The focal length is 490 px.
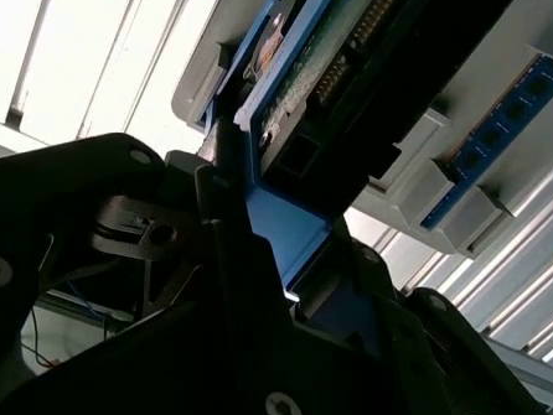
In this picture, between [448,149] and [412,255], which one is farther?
[412,255]

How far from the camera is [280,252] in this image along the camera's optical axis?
5.14 inches

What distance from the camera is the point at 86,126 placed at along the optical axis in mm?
274

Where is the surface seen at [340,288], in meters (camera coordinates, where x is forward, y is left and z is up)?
(0.116, -0.015, -0.019)

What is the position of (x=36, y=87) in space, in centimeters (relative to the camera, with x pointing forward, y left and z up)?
(25.9, 13.3, 6.7)

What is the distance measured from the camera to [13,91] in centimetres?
25.9

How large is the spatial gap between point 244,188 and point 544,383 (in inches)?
15.62

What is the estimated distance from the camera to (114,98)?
0.874 feet

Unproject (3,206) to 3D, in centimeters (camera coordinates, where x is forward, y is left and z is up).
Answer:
(7.6, 4.5, 0.0)

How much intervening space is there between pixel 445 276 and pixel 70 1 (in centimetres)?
28.8

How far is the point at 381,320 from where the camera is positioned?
0.308 feet

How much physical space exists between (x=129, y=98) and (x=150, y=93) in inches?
0.48

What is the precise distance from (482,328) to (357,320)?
12.23 inches

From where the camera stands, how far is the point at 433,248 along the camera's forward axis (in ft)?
1.094

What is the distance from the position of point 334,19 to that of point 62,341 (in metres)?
1.380

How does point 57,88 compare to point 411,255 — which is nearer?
point 57,88

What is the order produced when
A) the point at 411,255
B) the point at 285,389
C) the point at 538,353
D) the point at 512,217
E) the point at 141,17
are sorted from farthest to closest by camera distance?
1. the point at 538,353
2. the point at 411,255
3. the point at 512,217
4. the point at 141,17
5. the point at 285,389

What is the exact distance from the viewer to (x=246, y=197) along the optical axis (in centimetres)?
12.2

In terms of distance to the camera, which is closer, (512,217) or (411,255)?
(512,217)

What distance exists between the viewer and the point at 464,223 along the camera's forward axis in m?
0.303

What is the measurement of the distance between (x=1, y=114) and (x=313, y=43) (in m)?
0.213

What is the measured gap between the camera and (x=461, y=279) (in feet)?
1.144

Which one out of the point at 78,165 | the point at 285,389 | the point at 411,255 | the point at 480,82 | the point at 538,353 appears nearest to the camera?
the point at 285,389
